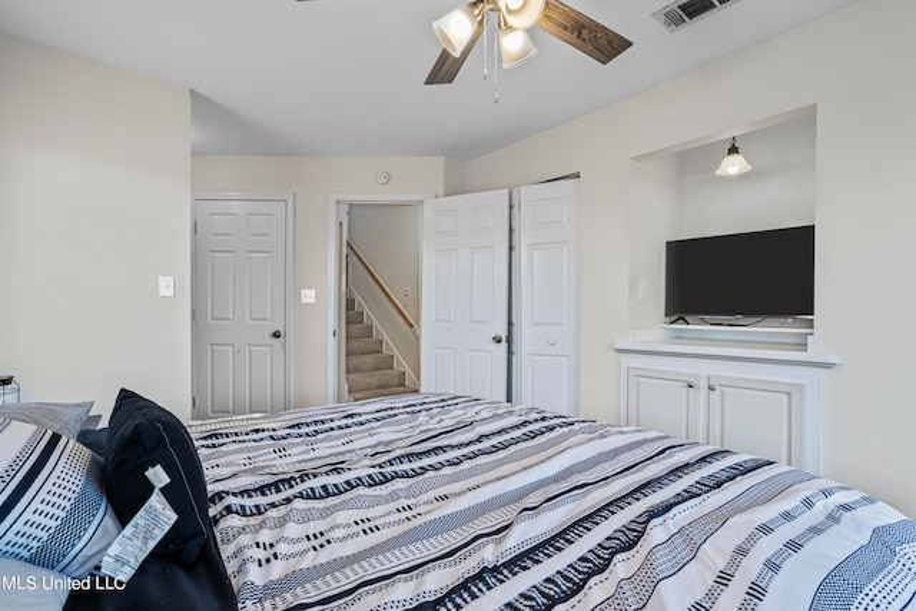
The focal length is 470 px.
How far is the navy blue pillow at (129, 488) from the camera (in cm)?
83.6
